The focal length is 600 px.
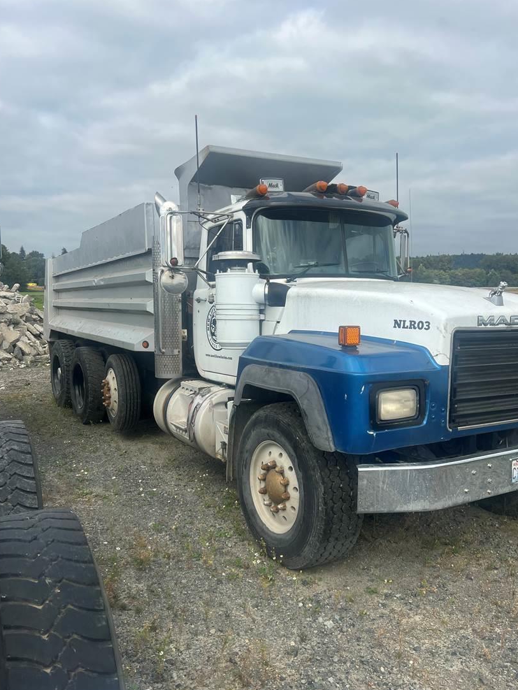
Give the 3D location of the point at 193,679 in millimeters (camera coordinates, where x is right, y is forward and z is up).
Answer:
(-313, 2812, -1598)

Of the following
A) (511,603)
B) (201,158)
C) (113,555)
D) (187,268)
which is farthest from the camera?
(201,158)

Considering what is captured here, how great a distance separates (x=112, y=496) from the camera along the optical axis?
5273 mm

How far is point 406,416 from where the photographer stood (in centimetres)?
330

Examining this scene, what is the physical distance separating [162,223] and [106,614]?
11.4 feet

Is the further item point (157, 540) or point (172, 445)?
point (172, 445)

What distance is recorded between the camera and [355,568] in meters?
3.87

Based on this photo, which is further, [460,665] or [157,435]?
[157,435]

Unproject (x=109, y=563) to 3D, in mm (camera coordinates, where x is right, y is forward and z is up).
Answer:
(-1000, 3962, -1465)

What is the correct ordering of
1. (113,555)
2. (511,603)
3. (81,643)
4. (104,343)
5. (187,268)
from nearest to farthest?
(81,643), (511,603), (113,555), (187,268), (104,343)

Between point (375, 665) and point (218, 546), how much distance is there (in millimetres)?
1558

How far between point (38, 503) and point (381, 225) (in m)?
3.96

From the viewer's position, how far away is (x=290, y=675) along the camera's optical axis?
9.33 ft

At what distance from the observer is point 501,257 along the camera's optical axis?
4956mm

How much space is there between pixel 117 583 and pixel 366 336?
2.23 m

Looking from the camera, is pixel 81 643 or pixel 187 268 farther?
pixel 187 268

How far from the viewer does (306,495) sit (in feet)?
11.8

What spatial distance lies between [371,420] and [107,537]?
235cm

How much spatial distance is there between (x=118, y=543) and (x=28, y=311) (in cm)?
1471

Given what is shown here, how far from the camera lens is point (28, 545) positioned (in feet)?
5.93

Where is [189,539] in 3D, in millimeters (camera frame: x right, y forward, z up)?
(-508, 4328, -1426)

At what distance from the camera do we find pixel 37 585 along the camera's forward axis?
5.60 ft

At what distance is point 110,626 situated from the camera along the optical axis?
1.73 m
